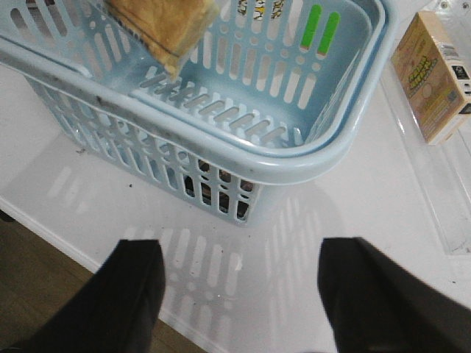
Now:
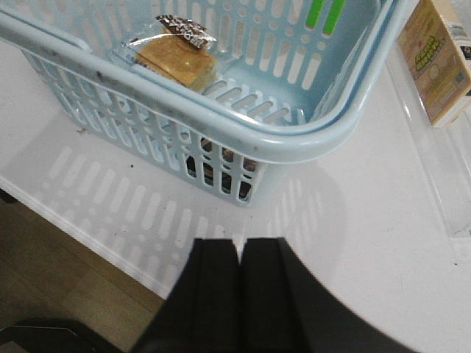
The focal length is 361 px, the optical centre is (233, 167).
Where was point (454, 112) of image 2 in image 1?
[448, 130]
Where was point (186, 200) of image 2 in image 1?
[184, 219]
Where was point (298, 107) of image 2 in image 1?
[294, 125]
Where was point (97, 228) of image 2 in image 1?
[95, 248]
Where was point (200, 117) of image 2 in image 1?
[197, 140]
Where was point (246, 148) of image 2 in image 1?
[242, 170]
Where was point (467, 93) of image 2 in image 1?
[460, 112]
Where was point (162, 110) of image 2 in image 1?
[160, 133]
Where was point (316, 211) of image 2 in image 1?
[313, 229]
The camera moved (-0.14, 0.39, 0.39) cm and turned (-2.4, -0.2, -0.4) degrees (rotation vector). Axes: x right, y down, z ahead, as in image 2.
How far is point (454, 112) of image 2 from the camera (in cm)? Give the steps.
In image 1: (448, 130)
Lens distortion: small
Without the rotation = (448, 130) rotated by (2.4, 0.2, 0.4) degrees = (451, 116)
Shift in y = 116 - 112 = 4 px, too small to triangulate
Depth by eye ≈ 43.0 cm
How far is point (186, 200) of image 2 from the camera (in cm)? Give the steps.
In image 1: (184, 219)
Lens distortion: small
Without the rotation = (184, 219) rotated by (2.4, 0.2, 0.4) degrees = (185, 203)
Shift in y = 203 - 200 = 3 px, too small to triangulate
Depth by eye ≈ 38.7 cm
